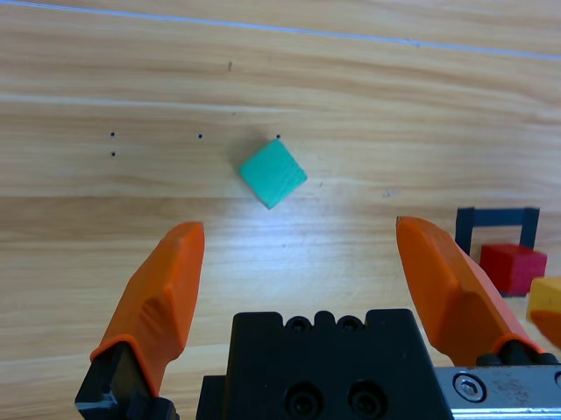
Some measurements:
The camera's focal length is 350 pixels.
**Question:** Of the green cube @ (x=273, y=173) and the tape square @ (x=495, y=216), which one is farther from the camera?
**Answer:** tape square

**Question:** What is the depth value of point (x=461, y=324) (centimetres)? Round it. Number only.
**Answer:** 10

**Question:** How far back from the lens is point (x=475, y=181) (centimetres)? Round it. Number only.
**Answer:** 35

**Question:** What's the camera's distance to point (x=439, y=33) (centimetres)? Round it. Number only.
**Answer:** 32

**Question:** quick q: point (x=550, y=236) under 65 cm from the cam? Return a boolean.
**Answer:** true

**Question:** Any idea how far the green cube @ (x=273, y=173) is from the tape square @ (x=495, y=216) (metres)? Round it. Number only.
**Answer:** 0.25

